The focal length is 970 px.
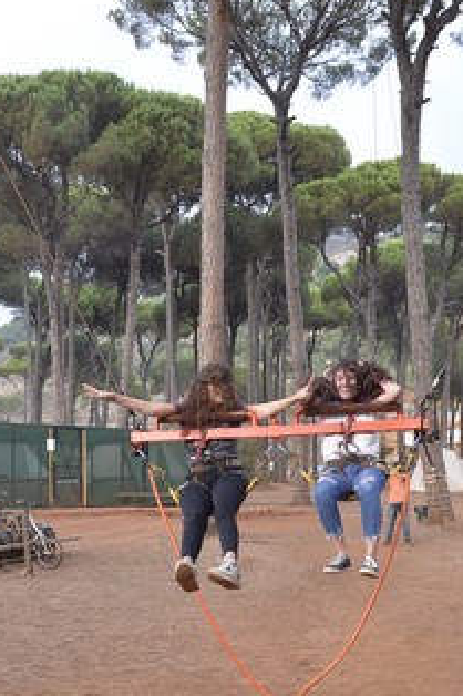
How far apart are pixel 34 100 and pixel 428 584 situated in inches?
683

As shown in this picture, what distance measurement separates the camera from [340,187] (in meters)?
31.4

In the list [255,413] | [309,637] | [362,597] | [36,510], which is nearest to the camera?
[255,413]

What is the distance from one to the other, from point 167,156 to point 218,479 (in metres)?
21.9

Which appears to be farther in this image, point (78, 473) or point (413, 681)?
point (78, 473)

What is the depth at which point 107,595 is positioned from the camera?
32.4 ft

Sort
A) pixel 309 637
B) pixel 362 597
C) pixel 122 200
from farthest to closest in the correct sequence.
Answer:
pixel 122 200
pixel 362 597
pixel 309 637

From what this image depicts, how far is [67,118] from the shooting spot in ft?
80.7

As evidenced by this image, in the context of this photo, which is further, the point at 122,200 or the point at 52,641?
the point at 122,200

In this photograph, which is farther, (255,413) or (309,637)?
(309,637)

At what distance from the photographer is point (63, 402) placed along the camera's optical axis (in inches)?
996

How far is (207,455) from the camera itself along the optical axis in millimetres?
5592

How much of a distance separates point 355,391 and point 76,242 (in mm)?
28555

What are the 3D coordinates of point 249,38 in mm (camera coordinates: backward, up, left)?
(-22103, 6808, -378)

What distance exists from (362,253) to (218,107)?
72.2 feet

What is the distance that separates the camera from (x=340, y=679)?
6392 millimetres

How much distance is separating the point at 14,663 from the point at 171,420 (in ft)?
7.65

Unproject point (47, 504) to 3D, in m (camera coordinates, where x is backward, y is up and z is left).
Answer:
(-20.95, -3.42, 4.03)

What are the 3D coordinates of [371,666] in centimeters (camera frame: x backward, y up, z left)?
(-686, -228, -100)

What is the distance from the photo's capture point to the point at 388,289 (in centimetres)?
4011

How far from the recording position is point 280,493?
95.0ft

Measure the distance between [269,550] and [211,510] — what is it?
735cm

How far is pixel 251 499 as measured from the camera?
24.4m
